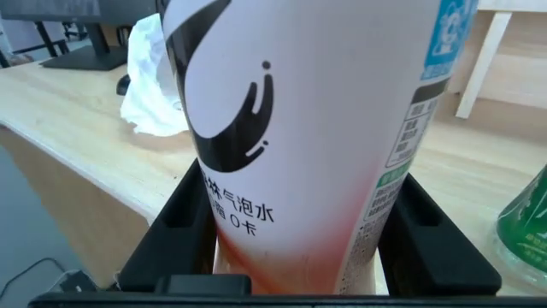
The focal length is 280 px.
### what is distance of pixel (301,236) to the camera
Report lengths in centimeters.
about 7.4 centimeters

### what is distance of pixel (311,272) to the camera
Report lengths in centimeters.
about 8.3 centimeters

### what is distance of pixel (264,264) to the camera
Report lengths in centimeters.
about 8.4 centimeters

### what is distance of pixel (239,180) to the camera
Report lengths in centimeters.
about 6.9 centimeters

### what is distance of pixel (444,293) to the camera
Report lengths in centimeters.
about 6.5 centimeters

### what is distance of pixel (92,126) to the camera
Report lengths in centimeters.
about 48.6 centimeters

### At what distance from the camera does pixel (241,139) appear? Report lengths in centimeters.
about 6.2 centimeters

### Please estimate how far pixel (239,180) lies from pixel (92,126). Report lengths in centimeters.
about 52.2 centimeters

